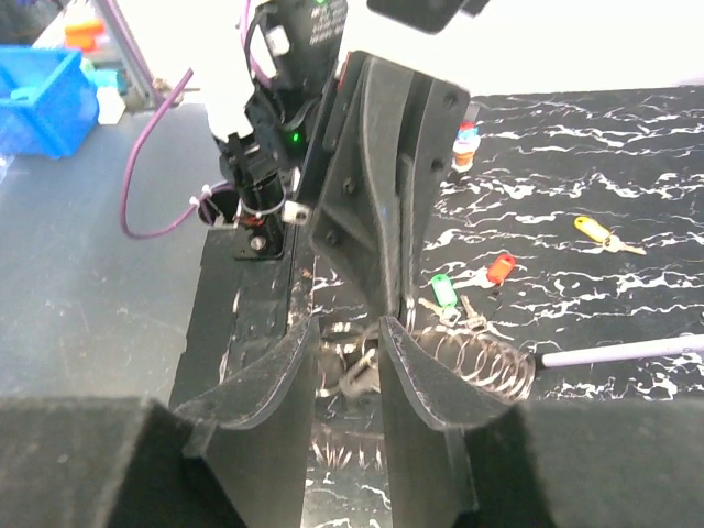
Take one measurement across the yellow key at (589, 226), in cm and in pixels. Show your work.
Actual span ≈ 4.6 cm
Opposite edges: (576, 218), (606, 238)
Span in the image = √((606 - 576)² + (238 - 218)²) = 36 px
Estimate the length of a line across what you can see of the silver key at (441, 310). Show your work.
Actual span ≈ 4.5 cm
Opposite edges: (426, 299), (456, 322)
Span in the image = √((456 - 426)² + (322 - 299)²) = 38 px
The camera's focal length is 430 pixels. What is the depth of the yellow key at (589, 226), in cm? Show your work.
Distance from the camera = focal length × actual span / span in the image = 430 × 4.6 / 36 = 54.9 cm
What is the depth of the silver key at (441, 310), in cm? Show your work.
Distance from the camera = focal length × actual span / span in the image = 430 × 4.5 / 38 = 50.9 cm
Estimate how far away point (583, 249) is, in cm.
55.8
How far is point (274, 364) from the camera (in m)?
0.10
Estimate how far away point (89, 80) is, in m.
0.76
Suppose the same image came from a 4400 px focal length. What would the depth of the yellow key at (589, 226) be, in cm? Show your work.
Distance from the camera = focal length × actual span / span in the image = 4400 × 4.6 / 36 = 562.2 cm
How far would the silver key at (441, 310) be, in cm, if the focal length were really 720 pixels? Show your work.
Distance from the camera = focal length × actual span / span in the image = 720 × 4.5 / 38 = 85.3 cm
